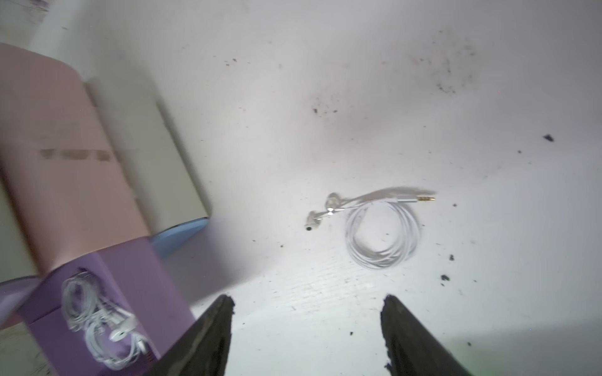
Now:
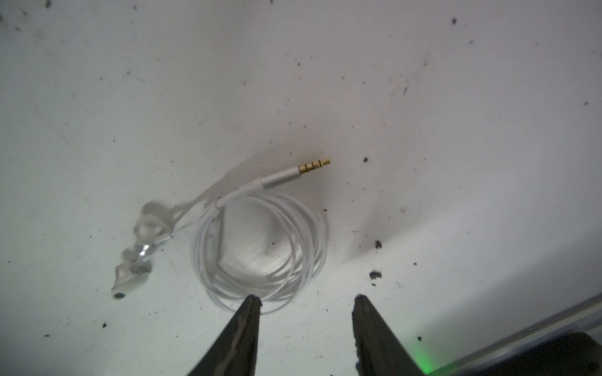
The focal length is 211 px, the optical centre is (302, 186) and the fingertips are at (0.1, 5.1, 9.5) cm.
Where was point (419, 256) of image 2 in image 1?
[479, 276]
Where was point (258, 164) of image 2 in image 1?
[394, 191]
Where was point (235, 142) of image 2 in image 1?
[388, 177]
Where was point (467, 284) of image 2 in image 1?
[513, 313]
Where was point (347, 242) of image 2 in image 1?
[432, 249]
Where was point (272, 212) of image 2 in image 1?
[393, 216]
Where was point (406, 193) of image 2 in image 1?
[475, 232]
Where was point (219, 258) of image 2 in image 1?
[355, 231]
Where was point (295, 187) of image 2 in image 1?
[411, 207]
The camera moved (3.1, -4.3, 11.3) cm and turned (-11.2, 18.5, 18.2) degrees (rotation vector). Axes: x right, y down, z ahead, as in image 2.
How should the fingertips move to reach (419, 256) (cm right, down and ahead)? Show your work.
In image 1: (479, 276)
Lens distortion: small
Corrected for the turn = (479, 276) rotated by (11.2, -18.5, -18.2) degrees = (390, 182)
Disparity in y = 182 - 256 = -74 px
Pixels from centre = 182 - 186 = -4 px
Depth = (focal length * move down - pixels from centre * move ahead) / disparity = (211 * (-4.3) - (-4) * 11.3) / (-74) = (-907.3 - (-45.2)) / (-74) = -862.1 / (-74) = 11.7 cm
Right of the camera: about 6.5 cm
Down from the camera: about 3.6 cm
Offset = (right, down, depth) - fingertips = (6.5, 3.6, 11.7) - (0.1, 5.1, 9.5) = (6.4, -1.5, 2.2) cm
Between the fingers? no
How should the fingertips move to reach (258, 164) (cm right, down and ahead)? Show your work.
In image 1: (394, 191)
Lens distortion: small
Corrected for the turn = (394, 191) rotated by (11.2, -18.5, -18.2) degrees = (314, 134)
Disparity in x = 314 - 258 = 56 px
Pixels from centre = 314 - 302 = 12 px
Depth = (focal length * move right - pixels from centre * move ahead) / disparity = (211 * 3.1 - 12 * 11.3) / 56 = (654.1 - 135.6) / 56 = 518.5 / 56 = 9.3 cm
Right of the camera = (x - centre x) * depth / focal length = (258 - 302) * 9.3 / 211 = -1.9 cm
Down from the camera = (y - centre y) * depth / focal length = (164 - 186) * 9.3 / 211 = -1.0 cm
Offset = (right, down, depth) - fingertips = (-1.9, -1.0, 9.3) - (0.1, 5.1, 9.5) = (-2.0, -6.1, -0.2) cm
Between the fingers? no
